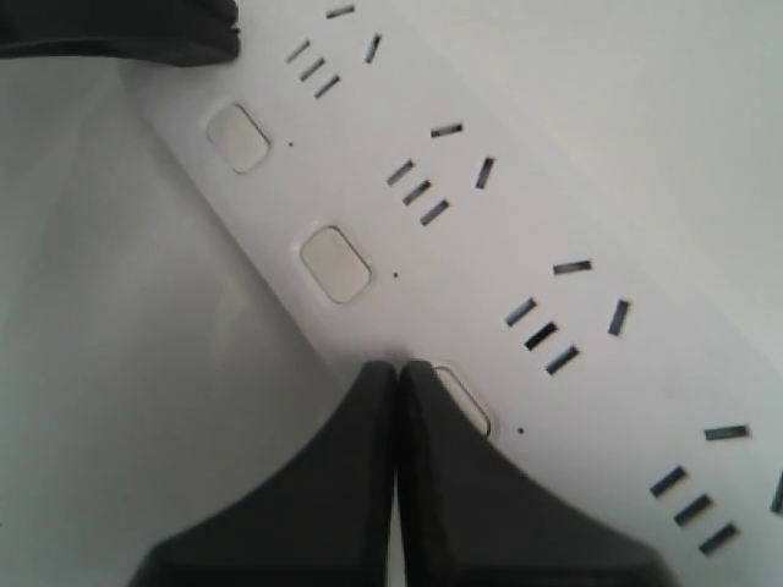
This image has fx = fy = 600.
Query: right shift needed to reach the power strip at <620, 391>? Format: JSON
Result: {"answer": true}
